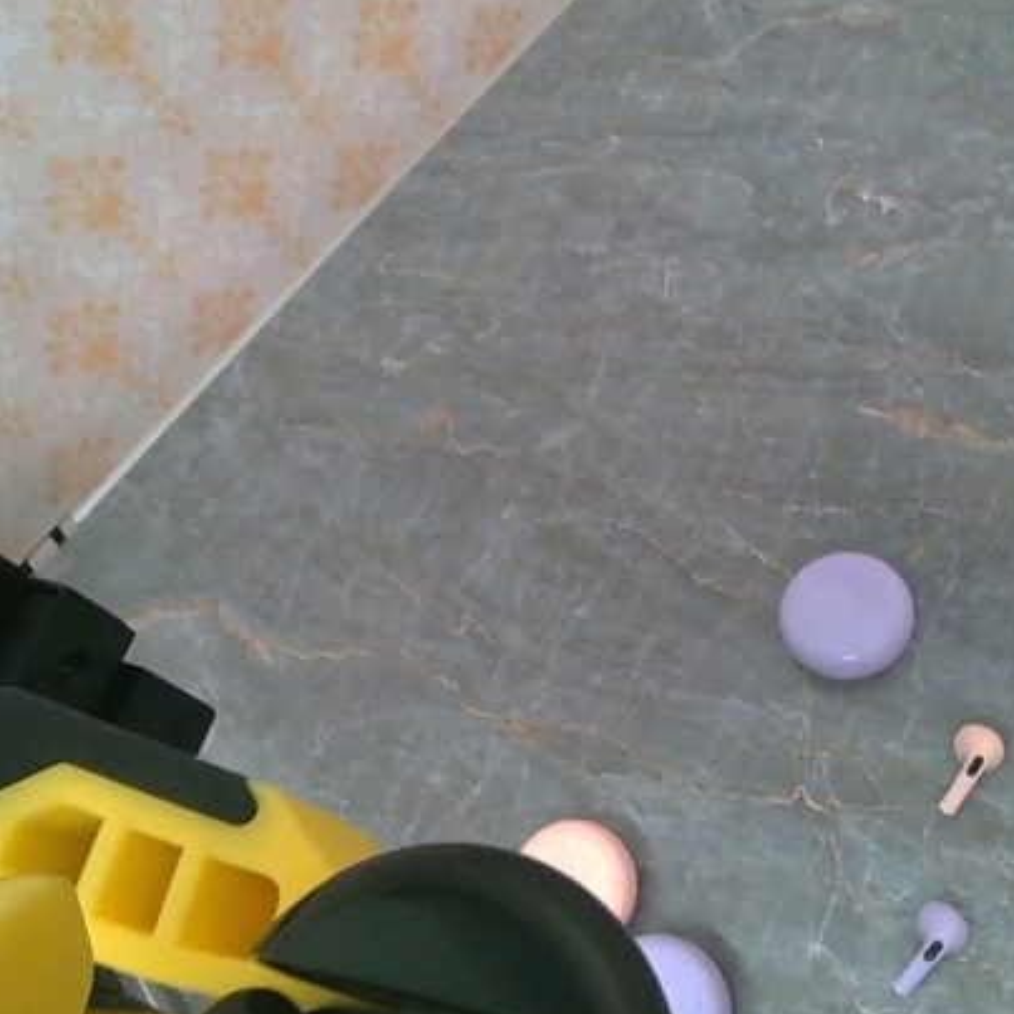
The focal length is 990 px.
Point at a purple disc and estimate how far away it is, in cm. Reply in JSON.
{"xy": [849, 602], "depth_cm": 36.6}
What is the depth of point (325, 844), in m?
0.124
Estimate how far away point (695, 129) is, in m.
0.543
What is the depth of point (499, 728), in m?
0.424
